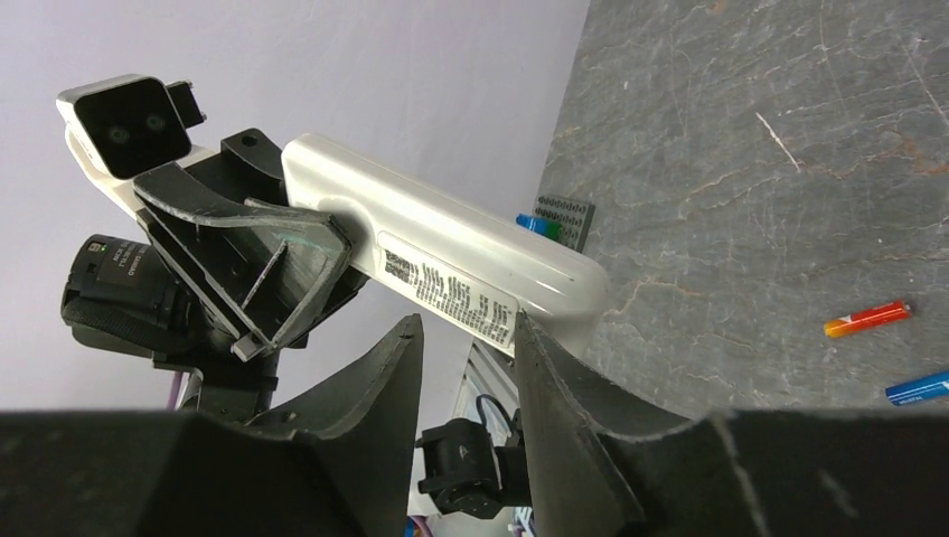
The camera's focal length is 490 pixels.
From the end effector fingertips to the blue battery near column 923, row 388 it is 10.1 inches.
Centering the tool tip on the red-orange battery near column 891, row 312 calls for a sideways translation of 9.2 inches to the right.
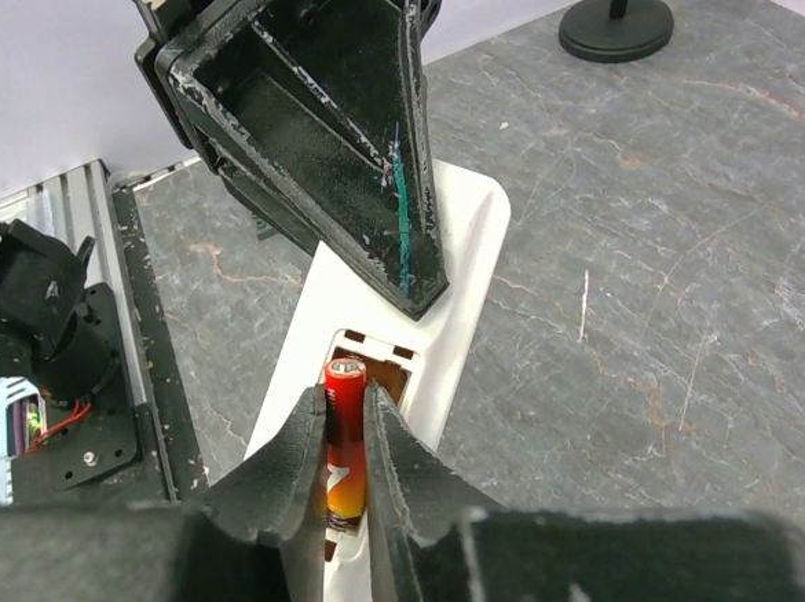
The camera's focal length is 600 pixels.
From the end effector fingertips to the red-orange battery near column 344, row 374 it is 0.4 inches.
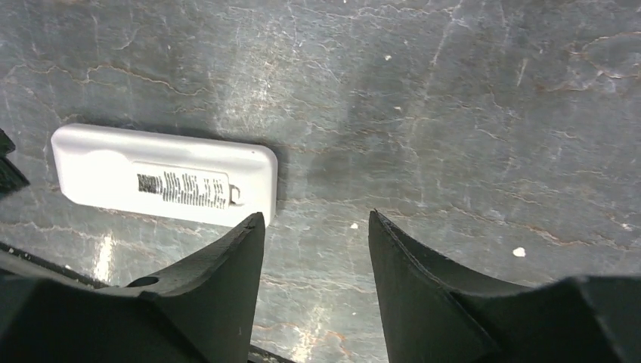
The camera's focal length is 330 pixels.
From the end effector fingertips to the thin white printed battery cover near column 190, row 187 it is 3.0 inches.
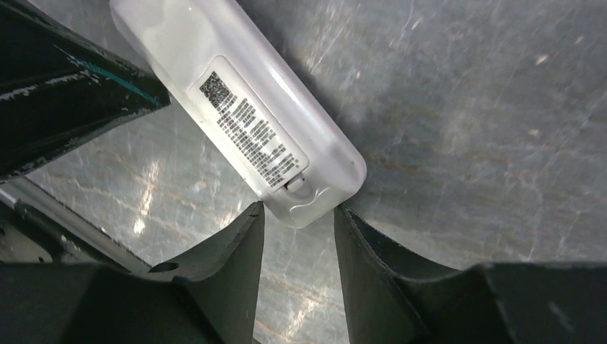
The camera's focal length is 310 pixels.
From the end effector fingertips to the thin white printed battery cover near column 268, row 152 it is 1.4 inches.
